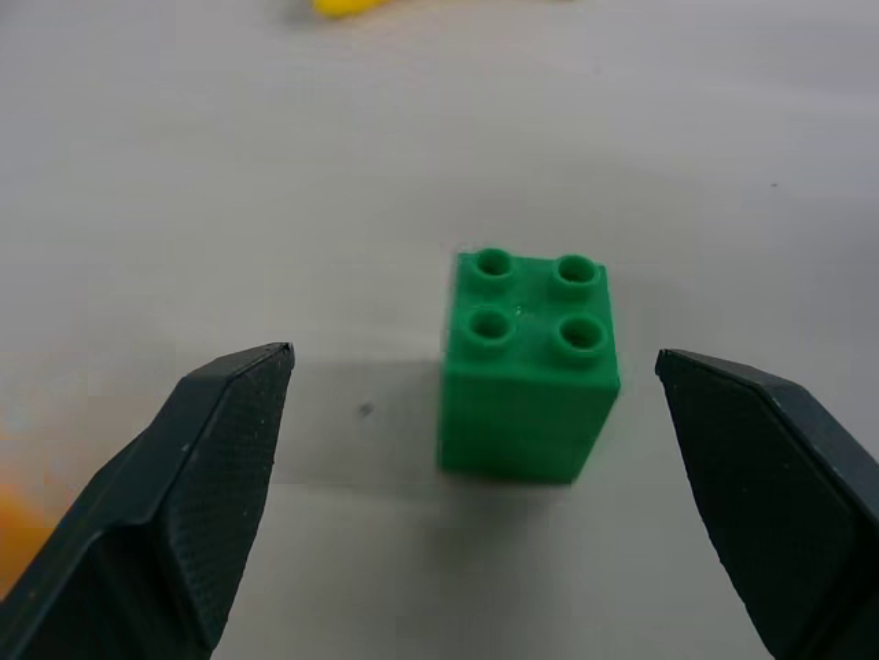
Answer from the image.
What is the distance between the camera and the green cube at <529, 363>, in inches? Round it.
Roughly 4 inches.
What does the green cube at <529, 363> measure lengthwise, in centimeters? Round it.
My estimate is 5 centimeters.
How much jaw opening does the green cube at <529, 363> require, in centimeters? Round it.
It's about 3 centimeters across.
